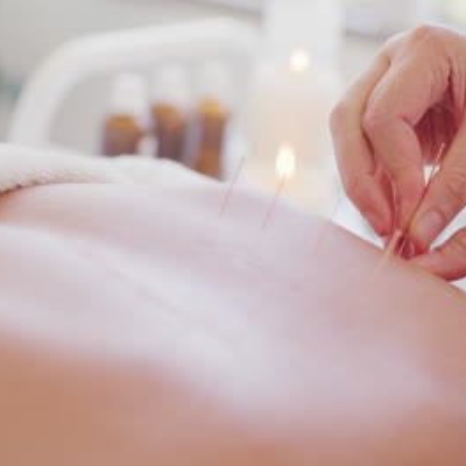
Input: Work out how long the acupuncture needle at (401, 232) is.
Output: 0.063 meters
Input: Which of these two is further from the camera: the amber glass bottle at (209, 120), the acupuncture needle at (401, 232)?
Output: The amber glass bottle
